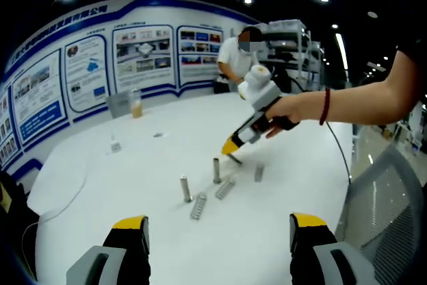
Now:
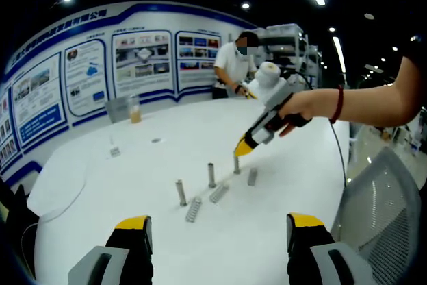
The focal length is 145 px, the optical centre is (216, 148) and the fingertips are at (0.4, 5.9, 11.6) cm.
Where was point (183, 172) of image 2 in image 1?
[185, 169]
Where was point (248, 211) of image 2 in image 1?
[254, 208]
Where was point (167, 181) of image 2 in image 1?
[170, 178]
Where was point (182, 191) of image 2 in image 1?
[186, 187]
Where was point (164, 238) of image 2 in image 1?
[167, 237]
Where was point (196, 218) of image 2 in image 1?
[201, 215]
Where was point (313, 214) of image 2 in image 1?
[316, 213]
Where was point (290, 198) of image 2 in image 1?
[295, 195]
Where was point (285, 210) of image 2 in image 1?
[289, 208]
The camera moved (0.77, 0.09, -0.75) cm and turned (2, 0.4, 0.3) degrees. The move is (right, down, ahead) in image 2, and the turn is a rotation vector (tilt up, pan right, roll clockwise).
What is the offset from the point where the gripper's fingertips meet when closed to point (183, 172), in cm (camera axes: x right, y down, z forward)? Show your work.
Same point in image 1: (185, 169)
Lens distortion: small
Without the rotation = (185, 169) rotated by (-2, -0.4, -0.3) degrees = (184, 174)
Parallax in y = 174 - 172 = 2 px, too small to triangulate
Depth by eye ~ 35.5 cm
Right of the camera ~ -8.4 cm
Down from the camera ~ 6.0 cm
From the fingertips = (right, down, depth) - fingertips = (-8.4, 6.0, 35.5) - (0.4, 5.9, 11.6) = (-8.8, 0.1, 23.9) cm
Between the fingers? no
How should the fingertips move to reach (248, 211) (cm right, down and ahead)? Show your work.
Same point in image 1: (254, 208)
Lens distortion: small
Without the rotation = (254, 208) rotated by (-2, -0.4, -0.3) degrees = (254, 214)
Parallax in x = 254 - 248 = 6 px, too small to triangulate
Depth by eye ~ 24.6 cm
Right of the camera ~ 5.9 cm
Down from the camera ~ 11.5 cm
From the fingertips = (right, down, depth) - fingertips = (5.9, 11.5, 24.6) - (0.4, 5.9, 11.6) = (5.5, 5.6, 13.0) cm
Between the fingers? no
